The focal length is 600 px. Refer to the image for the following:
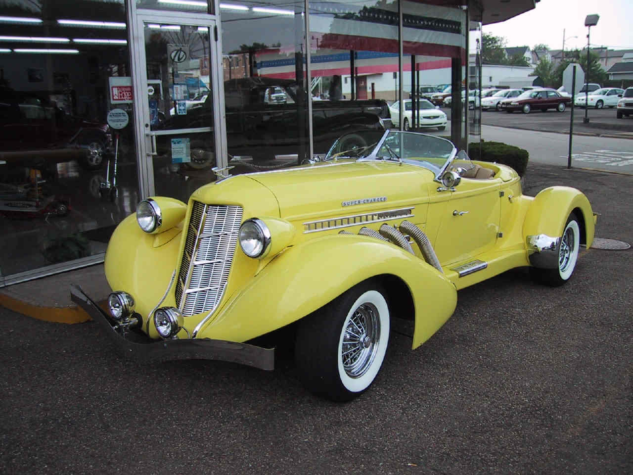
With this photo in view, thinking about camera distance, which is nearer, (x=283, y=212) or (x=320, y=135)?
(x=283, y=212)

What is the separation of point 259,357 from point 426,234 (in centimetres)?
214

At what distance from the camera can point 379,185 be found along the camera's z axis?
14.6 ft

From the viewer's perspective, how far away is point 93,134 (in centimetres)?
726

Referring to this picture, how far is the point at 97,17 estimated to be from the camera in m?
7.23

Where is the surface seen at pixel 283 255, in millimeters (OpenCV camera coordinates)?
(-196, 108, 3545)

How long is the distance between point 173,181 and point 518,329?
4425 mm

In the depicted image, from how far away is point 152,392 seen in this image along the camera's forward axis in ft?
12.2

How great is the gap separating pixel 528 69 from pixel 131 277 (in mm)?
74282

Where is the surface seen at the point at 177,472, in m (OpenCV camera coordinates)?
(-0.68, 1.15, 2.91)

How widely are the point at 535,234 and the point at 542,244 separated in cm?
12

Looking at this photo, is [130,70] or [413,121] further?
[413,121]

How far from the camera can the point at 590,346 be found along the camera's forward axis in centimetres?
435

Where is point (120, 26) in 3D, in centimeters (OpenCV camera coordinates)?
(-225, -242, 682)

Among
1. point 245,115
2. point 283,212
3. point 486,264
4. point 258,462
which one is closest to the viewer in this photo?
point 258,462

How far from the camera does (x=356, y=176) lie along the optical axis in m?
4.42

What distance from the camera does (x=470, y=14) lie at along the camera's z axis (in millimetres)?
12484

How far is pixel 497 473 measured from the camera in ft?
9.53

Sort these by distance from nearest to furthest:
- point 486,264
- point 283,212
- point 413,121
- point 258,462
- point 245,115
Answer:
point 258,462, point 283,212, point 486,264, point 245,115, point 413,121

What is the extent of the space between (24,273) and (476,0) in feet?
33.8

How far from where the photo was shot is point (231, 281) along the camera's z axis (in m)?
3.64

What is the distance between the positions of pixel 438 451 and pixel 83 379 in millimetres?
2327
